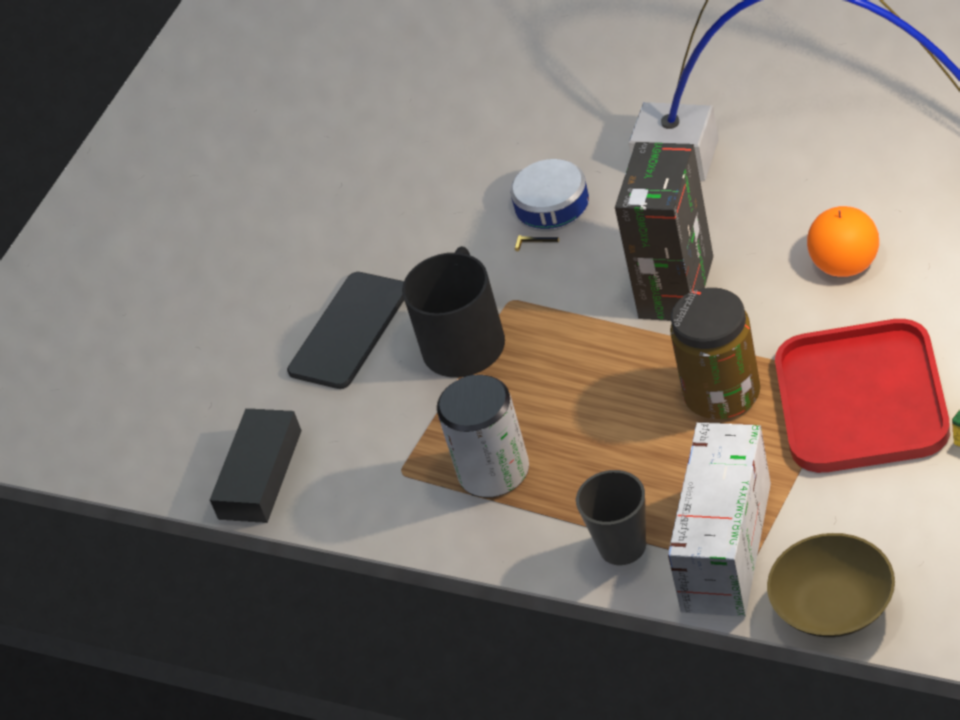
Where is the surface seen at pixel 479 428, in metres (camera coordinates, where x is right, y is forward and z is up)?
(0.000, 2.279, -0.067)

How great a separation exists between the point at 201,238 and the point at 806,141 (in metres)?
0.701

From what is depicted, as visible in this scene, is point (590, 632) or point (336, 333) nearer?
point (336, 333)

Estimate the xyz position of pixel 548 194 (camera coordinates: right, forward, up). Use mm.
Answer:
(76, 2594, 183)

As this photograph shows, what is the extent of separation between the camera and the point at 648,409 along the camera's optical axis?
7.860ft

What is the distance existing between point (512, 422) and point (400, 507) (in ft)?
0.517

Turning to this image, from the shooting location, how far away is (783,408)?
2341 mm

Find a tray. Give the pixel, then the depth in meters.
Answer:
(861, 395), 2.348 meters

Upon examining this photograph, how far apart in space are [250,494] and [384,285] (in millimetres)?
325

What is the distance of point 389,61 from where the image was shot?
2865 mm

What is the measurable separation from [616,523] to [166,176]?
2.834 ft

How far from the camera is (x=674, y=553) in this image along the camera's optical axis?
215.1 centimetres

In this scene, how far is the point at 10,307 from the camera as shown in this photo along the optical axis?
269.7 centimetres

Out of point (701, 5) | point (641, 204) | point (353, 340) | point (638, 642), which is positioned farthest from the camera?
point (638, 642)

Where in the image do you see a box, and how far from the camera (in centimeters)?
(663,227), 237.1 centimeters

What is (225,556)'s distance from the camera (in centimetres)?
359.4

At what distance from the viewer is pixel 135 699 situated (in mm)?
2113

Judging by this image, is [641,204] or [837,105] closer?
[641,204]

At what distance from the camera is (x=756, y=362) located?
7.726 feet
